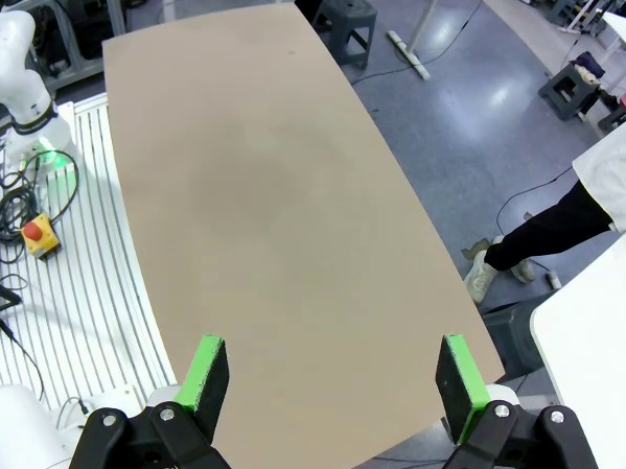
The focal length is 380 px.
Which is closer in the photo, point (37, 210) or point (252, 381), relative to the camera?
point (252, 381)

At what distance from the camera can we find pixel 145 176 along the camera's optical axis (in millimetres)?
730

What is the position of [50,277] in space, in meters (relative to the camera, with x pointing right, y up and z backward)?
(-0.618, -0.095, -0.738)

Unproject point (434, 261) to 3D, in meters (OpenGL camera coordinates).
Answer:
(0.254, -0.056, -0.766)

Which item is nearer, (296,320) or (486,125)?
(296,320)

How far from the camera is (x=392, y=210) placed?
2.614 ft

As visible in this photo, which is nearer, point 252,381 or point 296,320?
point 252,381

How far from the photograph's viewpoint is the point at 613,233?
2168 mm

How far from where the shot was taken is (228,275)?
680 millimetres

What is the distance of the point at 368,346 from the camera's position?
0.671m

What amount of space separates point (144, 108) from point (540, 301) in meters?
1.514

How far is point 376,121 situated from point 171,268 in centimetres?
171.0

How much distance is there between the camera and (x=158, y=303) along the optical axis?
636mm

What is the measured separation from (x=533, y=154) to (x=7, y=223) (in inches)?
110.65

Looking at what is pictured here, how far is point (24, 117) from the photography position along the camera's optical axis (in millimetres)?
689

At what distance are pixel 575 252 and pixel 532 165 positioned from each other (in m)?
0.643

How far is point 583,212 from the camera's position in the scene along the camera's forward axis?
3.570 feet

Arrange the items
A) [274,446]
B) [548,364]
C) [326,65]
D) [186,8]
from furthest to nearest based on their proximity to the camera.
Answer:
[186,8] > [326,65] > [548,364] > [274,446]

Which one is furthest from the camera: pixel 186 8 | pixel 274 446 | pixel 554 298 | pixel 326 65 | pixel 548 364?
pixel 186 8

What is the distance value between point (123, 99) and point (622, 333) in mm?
1466

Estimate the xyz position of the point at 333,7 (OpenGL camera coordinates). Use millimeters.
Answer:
(111, 1269, -1856)

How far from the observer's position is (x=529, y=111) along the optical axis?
2.459 metres

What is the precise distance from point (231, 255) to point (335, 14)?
174.1 cm
